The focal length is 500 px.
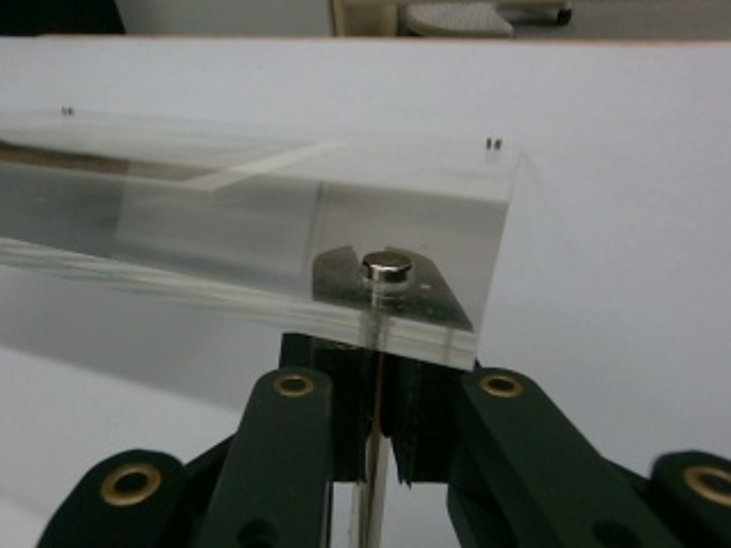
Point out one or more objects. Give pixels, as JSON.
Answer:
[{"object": "panel", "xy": [183, 218]}, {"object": "stud", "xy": [387, 266]}]

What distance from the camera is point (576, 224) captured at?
0.23 m

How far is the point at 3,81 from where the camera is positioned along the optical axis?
0.43 meters

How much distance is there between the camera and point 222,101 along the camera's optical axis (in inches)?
14.05

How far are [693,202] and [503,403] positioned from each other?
0.22 meters

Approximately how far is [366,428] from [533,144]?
0.796 ft

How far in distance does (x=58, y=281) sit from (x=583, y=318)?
23.8cm

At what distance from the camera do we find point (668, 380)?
176 mm

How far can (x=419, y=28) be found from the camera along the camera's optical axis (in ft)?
5.68

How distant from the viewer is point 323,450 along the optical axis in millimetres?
57

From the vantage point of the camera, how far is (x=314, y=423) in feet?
0.20

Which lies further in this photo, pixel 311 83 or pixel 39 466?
pixel 311 83

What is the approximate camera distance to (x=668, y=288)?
8.07 inches

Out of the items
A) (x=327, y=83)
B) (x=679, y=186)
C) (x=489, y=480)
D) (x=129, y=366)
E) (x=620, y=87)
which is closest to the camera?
(x=489, y=480)

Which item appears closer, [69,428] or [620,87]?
[69,428]

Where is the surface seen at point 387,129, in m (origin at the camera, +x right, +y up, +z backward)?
(0.013, 0.090, -0.309)

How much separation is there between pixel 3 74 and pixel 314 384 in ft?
1.78

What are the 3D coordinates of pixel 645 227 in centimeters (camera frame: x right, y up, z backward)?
(12.3, 2.1, -23.0)
